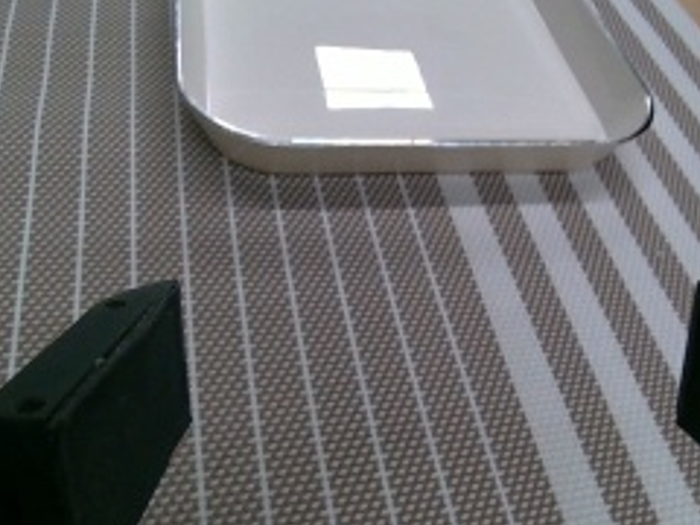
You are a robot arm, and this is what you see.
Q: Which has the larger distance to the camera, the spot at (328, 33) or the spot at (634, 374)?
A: The spot at (328, 33).
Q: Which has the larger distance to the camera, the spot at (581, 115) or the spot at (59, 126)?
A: The spot at (581, 115).
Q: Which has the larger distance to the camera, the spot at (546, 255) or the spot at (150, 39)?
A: The spot at (150, 39).
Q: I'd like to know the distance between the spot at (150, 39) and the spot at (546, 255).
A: 14.9 cm.
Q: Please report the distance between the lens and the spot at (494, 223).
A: 18.8 cm.
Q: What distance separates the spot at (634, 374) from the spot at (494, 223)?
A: 5.8 cm.
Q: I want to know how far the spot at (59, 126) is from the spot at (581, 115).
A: 17.1 cm.
